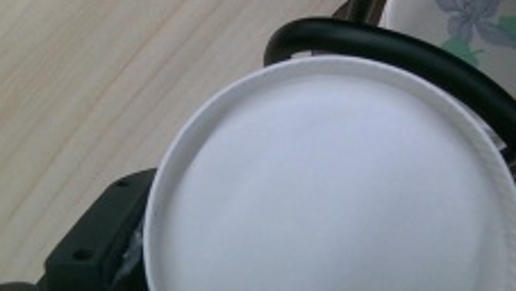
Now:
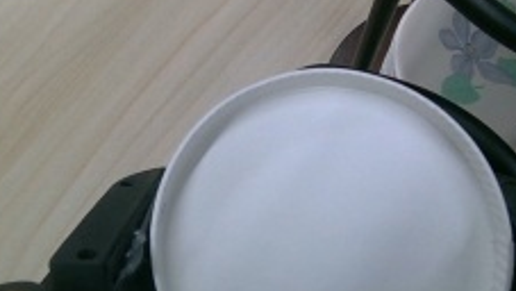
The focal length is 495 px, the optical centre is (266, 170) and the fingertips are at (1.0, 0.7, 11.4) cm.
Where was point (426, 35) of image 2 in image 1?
out of view
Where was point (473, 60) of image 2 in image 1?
[472, 21]
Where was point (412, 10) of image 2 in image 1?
out of view
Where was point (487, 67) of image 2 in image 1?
[487, 27]
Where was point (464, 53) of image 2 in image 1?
[462, 14]
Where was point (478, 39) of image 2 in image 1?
out of view
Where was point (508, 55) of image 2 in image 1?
[511, 12]
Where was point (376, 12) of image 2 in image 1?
out of view
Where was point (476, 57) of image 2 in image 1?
[475, 18]
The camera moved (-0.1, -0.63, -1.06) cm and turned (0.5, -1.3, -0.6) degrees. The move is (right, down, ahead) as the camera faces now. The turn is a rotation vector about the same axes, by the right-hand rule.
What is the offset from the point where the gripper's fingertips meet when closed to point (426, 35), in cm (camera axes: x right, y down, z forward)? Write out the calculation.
In image 1: out of view, so can't triangulate
Depth by eye: about 15.1 cm
Right of the camera = (x - centre x) * depth / focal length = (426 - 266) * 15.1 / 495 = 4.9 cm
Down from the camera = (y - centre y) * depth / focal length = (35 - 170) * 15.1 / 495 = -4.1 cm
From the fingertips = (right, down, depth) - fingertips = (4.9, -4.1, 15.1) - (1.0, 0.7, 11.4) = (3.9, -4.8, 3.7) cm
Between the fingers? no
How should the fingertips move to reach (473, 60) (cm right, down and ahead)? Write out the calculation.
In image 1: (472, 21)
Lens distortion: small
Corrected for the turn = (472, 21) rotated by (-0.5, 1.3, 0.6) degrees = (486, 27)
Disparity in y = 27 - 60 = -33 px
Pixels from centre = 27 - 170 = -143 px
Depth = (focal length * move down - pixels from centre * move ahead) / disparity = (495 * (-0.63) - (-143) * (-1.06)) / (-33) = (-311.85 - 151.58) / (-33) = -463.43 / (-33) = 14.0 cm
Right of the camera = (x - centre x) * depth / focal length = (473 - 266) * 14.0 / 495 = 5.9 cm
Down from the camera = (y - centre y) * depth / focal length = (60 - 170) * 14.0 / 495 = -3.1 cm
From the fingertips = (right, down, depth) - fingertips = (5.9, -3.1, 14.0) - (1.0, 0.7, 11.4) = (4.9, -3.8, 2.6) cm
Between the fingers? no
